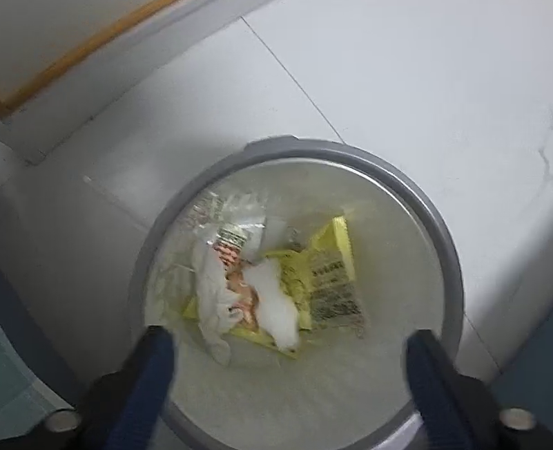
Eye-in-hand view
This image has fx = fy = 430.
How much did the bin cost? Can't tell from the photo.
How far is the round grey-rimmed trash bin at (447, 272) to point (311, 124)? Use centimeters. 28.9
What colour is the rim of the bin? The rim of the bin is grey.
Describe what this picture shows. A round bin on a pale tiled floor is seen from above, with crumpled tissue and yellow and clear wrappers inside, and dark gripper fingers at the lower edge.
